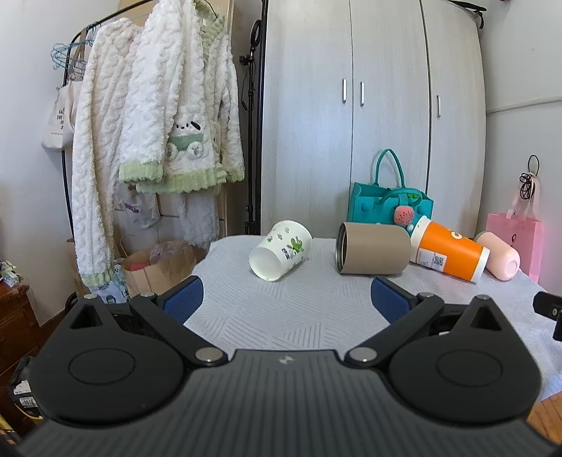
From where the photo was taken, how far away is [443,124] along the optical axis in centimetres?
92.6

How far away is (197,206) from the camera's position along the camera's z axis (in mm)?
995

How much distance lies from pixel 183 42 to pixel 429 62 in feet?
3.164

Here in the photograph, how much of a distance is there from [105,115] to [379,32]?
3.529 ft

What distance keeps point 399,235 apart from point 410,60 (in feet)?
3.012

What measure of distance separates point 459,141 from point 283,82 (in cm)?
80.7

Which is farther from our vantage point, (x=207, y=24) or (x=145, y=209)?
(x=145, y=209)

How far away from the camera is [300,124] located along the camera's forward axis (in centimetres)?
94.6

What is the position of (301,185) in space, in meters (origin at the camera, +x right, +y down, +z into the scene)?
(0.064, -0.118, 1.003)

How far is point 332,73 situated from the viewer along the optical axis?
89.1 centimetres

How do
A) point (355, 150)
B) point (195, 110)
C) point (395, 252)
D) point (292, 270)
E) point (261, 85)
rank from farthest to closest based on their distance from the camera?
point (355, 150) > point (261, 85) > point (195, 110) > point (292, 270) > point (395, 252)

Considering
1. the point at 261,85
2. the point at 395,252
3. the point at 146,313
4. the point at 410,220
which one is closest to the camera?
the point at 146,313

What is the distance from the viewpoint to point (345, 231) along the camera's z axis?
1.278 feet

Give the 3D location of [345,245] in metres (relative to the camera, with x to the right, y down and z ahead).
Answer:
(0.087, 0.042, 0.368)

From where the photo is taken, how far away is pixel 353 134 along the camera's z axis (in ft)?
3.117

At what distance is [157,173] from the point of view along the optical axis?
551 millimetres

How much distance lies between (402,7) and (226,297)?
1269 mm

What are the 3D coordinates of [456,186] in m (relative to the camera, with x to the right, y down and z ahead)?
(0.776, -0.132, 0.993)

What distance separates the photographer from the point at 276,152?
97.4 centimetres

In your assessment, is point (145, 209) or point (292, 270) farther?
point (145, 209)

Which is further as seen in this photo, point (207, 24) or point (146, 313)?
point (207, 24)

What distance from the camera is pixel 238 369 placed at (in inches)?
2.12

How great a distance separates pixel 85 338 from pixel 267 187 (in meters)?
0.967
